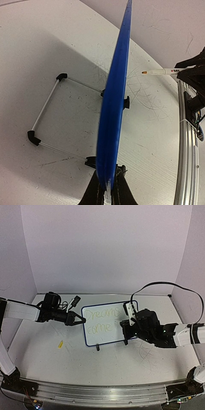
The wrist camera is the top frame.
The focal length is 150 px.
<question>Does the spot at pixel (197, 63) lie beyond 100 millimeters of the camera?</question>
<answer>yes</answer>
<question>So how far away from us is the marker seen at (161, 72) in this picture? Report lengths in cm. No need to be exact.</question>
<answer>approx. 20 centimeters</answer>
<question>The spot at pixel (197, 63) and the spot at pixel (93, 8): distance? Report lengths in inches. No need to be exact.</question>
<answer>approx. 25 inches</answer>
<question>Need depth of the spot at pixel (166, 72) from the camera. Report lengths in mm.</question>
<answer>approx. 202 millimeters</answer>
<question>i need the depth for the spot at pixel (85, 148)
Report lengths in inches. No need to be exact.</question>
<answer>approx. 10 inches</answer>
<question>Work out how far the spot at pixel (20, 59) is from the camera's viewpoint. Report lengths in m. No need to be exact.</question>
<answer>approx. 0.26 meters</answer>
